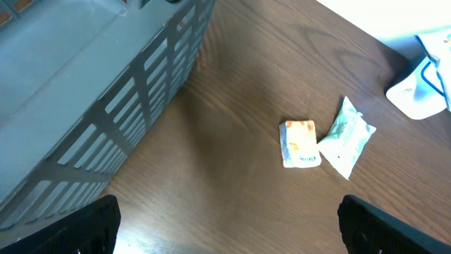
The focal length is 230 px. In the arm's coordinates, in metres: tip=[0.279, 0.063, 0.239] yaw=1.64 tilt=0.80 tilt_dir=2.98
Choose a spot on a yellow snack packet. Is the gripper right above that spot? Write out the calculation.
Yellow snack packet: at (298, 134)
Where the gripper would land: (184, 204)
Error right in the picture ≈ 0.172 m
Error up in the picture ≈ 0.108 m
Picture right, in the arm's axes = (cos(yaw), sin(yaw)) = (cos(1.64), sin(1.64)) = (-0.069, 0.998)
Picture up, in the arm's axes = (-sin(yaw), cos(yaw)) = (-0.998, -0.069)
Move = error right × picture right + error up × picture up = 0.172 × (-0.069, 0.998) + 0.108 × (-0.998, -0.069) = (-0.120, 0.164) m
Goal = tip + move = (0.279, 0.063) + (-0.120, 0.164) = (0.159, 0.227) m
Length of the move = √((-0.120)² + 0.164²) = 0.203 m
Lined up (within 0.02 m)? 0.203 ≥ 0.02, so no
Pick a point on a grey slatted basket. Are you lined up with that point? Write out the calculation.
Grey slatted basket: at (120, 120)
Where the gripper would land: (184, 204)
Error right in the picture ≈ -0.065 m
Error up in the picture ≈ 0.062 m
Picture right, in the arm's axes = (cos(yaw), sin(yaw)) = (cos(1.64), sin(1.64)) = (-0.069, 0.998)
Picture up, in the arm's axes = (-sin(yaw), cos(yaw)) = (-0.998, -0.069)
Move = error right × picture right + error up × picture up = -0.065 × (-0.069, 0.998) + 0.062 × (-0.998, -0.069) = (-0.057, -0.069) m
Goal = tip + move = (0.279, 0.063) + (-0.057, -0.069) = (0.222, -0.006) m
Length of the move = √((-0.057)² + (-0.069)²) = 0.089 m
Lined up (within 0.02 m)? 0.089 ≥ 0.02, so no
